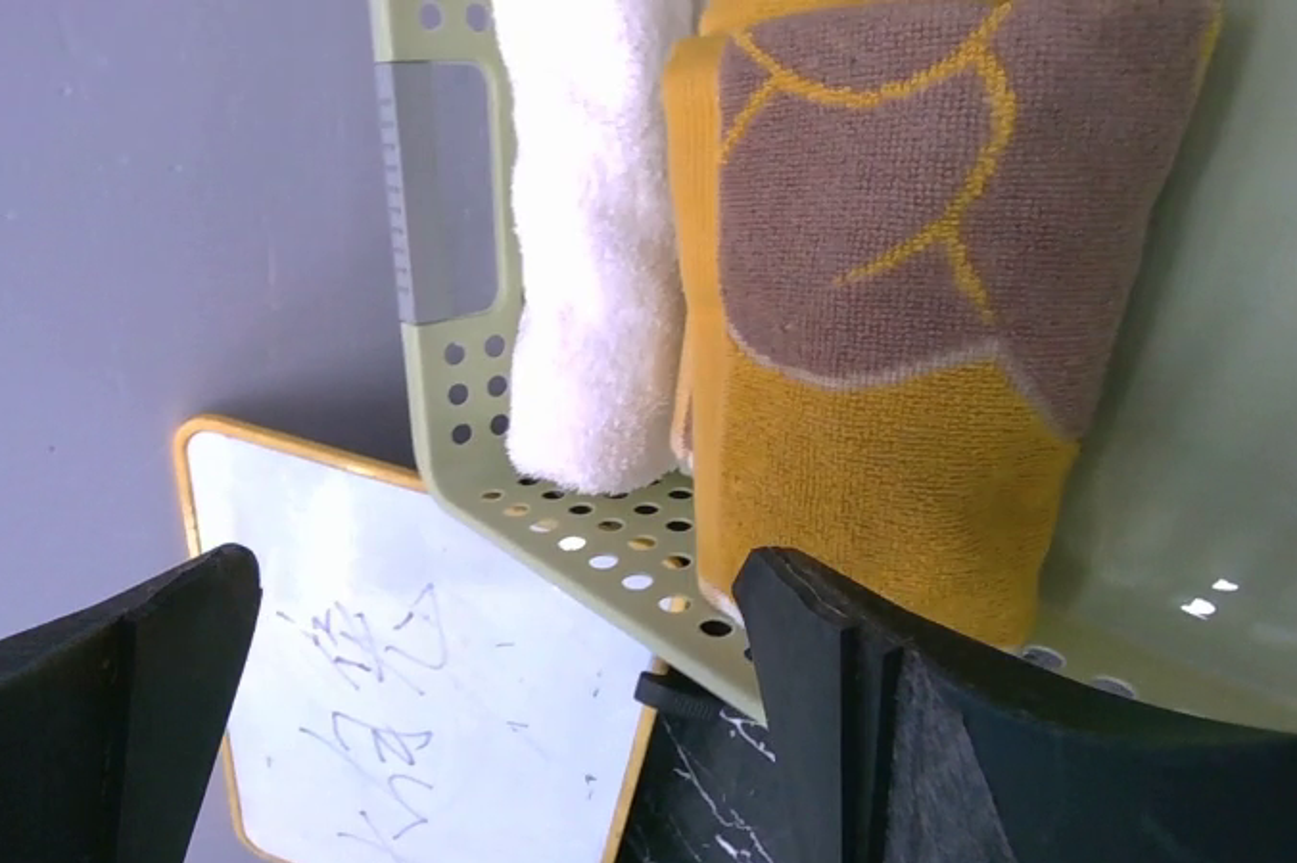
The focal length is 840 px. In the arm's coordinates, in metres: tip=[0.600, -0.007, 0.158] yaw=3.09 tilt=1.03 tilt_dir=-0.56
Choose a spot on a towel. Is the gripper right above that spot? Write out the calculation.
Towel: pixel (582, 46)
Going straight down, the gripper lands at: (774, 463)
Error right in the picture ≈ -0.083 m
Error up in the picture ≈ 0.086 m
Picture right, in the arm's axes = (cos(yaw), sin(yaw)) = (cos(3.09), sin(3.09)) = (-0.999, 0.052)
Picture up, in the arm's axes = (-sin(yaw), cos(yaw)) = (-0.052, -0.999)
Move = error right × picture right + error up × picture up = -0.083 × (-0.999, 0.052) + 0.086 × (-0.052, -0.999) = (0.078, -0.090) m
Target = tip + move = (0.600, -0.007) + (0.078, -0.090) = (0.678, -0.097) m
Distance to move = √(0.078² + (-0.090)²) = 0.119 m
Lined up (within 0.02 m)? 0.119 ≥ 0.02, so no
